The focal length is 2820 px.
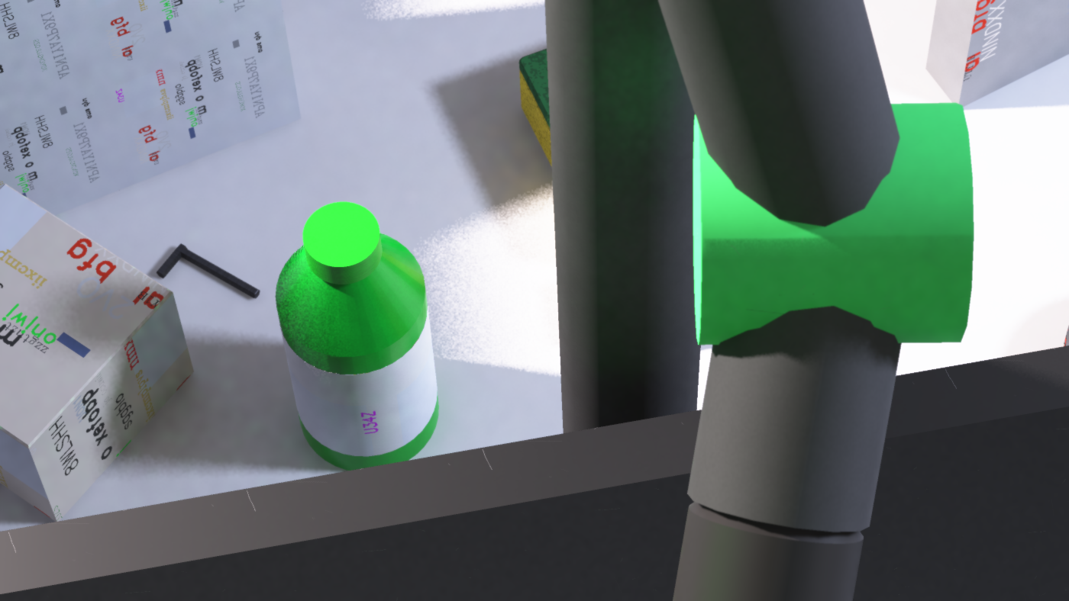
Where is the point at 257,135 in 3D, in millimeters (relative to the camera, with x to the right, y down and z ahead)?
(-127, -76, 1288)

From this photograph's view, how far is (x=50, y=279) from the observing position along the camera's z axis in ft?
3.844

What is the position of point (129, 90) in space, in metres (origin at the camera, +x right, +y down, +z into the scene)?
(-0.175, -0.091, 1.220)

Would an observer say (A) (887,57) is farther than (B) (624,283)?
Yes

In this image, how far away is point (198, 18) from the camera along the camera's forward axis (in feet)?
3.940

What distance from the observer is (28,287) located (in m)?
1.170

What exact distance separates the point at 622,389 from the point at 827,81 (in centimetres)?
24.6

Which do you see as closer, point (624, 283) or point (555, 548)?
point (624, 283)

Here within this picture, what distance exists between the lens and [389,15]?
1323 millimetres

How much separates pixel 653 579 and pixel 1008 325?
1.306ft

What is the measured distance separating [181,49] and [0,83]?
8.1 cm

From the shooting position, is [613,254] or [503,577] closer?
[613,254]

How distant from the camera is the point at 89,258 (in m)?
1.176

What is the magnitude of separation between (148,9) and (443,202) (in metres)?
0.168

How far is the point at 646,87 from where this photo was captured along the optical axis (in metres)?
0.691

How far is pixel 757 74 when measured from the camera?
61.3 centimetres

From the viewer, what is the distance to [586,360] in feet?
2.761
